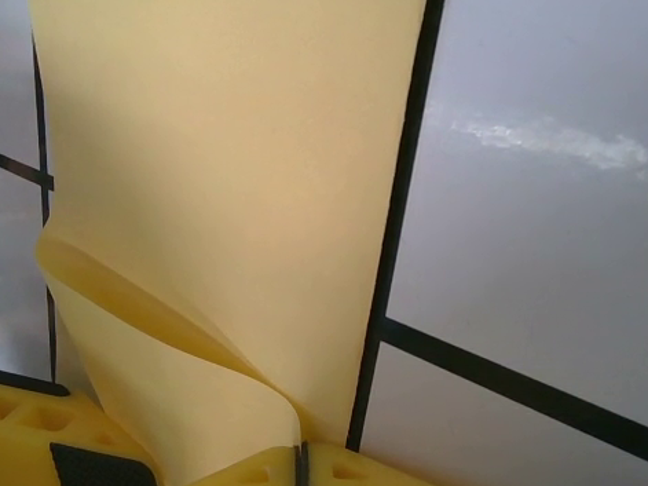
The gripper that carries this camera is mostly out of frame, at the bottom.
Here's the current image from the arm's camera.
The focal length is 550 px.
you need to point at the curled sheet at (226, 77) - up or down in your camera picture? up
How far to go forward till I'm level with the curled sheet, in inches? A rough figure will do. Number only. 1
